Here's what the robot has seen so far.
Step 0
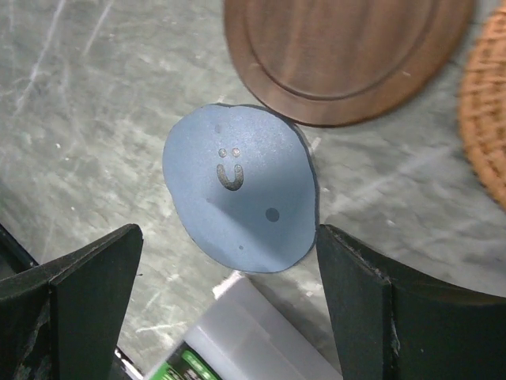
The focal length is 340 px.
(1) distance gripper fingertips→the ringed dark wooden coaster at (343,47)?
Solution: approx 3.4 in
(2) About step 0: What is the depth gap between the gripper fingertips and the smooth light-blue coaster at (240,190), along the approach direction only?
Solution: Something like 0.9 in.
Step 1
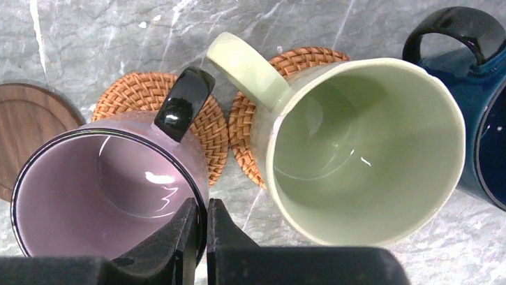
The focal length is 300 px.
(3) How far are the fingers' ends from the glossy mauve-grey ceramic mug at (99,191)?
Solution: roughly 3.3 in
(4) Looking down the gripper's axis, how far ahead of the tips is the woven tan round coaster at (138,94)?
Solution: Still 3.6 in.
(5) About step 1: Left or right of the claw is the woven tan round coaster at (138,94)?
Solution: For the woven tan round coaster at (138,94), it's left.
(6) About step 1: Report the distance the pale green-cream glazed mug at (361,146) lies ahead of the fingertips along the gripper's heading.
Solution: I'd say 2.3 in.
